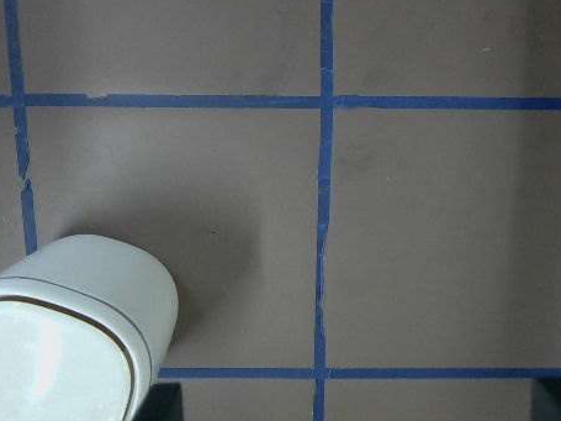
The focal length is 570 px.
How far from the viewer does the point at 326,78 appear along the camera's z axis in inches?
17.45

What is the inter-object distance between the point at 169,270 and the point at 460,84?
285mm

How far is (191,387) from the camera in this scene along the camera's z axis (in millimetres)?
519

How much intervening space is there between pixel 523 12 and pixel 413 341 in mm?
287

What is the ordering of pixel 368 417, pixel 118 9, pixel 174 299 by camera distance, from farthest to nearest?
pixel 368 417, pixel 174 299, pixel 118 9

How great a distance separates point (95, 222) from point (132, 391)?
16.2 cm

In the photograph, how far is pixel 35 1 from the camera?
43.7cm

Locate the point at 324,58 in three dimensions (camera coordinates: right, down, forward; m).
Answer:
(0.035, -0.119, 0.439)

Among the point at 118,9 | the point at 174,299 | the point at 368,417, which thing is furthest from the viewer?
the point at 368,417

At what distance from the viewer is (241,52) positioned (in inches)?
17.36

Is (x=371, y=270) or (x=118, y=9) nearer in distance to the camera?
(x=118, y=9)

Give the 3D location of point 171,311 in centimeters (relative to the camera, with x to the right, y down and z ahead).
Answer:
(-8.4, 7.8, 45.5)

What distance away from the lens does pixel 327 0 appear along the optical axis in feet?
1.40

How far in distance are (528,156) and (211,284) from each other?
28.5 centimetres

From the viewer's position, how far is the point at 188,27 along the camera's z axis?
43.8 centimetres

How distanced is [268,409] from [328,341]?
8.5cm

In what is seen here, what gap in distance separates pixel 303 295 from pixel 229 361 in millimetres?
89

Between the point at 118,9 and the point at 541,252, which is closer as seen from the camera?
the point at 118,9

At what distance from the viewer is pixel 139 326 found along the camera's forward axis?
380mm

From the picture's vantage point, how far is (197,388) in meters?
0.52

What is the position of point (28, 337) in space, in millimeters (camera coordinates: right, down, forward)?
(-153, 77, 361)

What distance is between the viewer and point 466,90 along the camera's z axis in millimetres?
441
